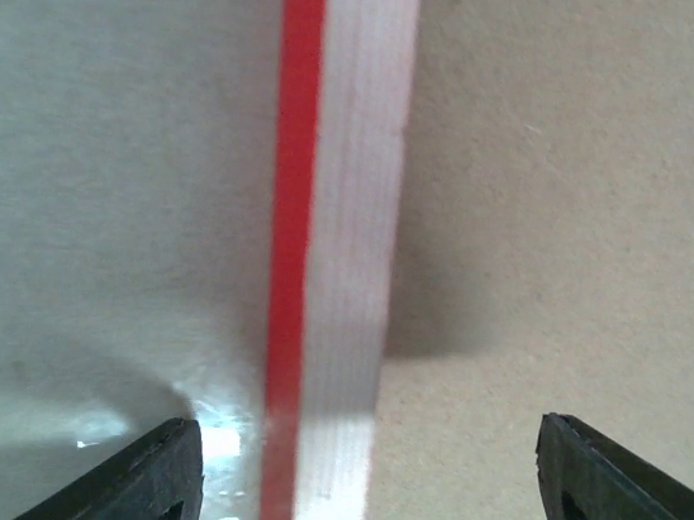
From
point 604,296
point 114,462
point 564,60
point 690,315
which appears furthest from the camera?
point 690,315

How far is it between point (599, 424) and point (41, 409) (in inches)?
5.44

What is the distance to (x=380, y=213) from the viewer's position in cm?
8.6

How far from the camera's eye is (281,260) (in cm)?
9.0

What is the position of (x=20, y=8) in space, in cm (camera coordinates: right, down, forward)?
(-4.5, -3.5, 7.0)

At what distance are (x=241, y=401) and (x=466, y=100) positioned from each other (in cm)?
7.4

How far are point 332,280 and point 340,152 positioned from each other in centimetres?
2.1

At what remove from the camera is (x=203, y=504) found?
101 mm

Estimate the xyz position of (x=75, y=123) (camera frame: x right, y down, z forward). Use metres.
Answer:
(-0.041, -0.021, 0.076)

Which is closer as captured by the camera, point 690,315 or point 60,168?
point 60,168

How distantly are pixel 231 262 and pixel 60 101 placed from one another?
0.036 meters

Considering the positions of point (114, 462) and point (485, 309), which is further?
point (485, 309)

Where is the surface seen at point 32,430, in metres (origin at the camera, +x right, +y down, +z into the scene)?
(-0.053, 0.029, 0.084)

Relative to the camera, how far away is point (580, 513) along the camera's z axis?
0.257 ft

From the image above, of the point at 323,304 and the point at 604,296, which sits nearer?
the point at 323,304

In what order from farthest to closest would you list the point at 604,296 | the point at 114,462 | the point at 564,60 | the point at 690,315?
1. the point at 690,315
2. the point at 604,296
3. the point at 564,60
4. the point at 114,462

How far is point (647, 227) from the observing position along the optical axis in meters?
0.126

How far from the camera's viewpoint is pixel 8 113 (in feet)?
0.237

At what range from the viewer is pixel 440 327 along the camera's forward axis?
4.11 inches

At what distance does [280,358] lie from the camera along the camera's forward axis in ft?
0.306

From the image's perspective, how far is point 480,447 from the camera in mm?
119

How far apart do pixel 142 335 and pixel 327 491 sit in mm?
45

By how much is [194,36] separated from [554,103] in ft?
0.236
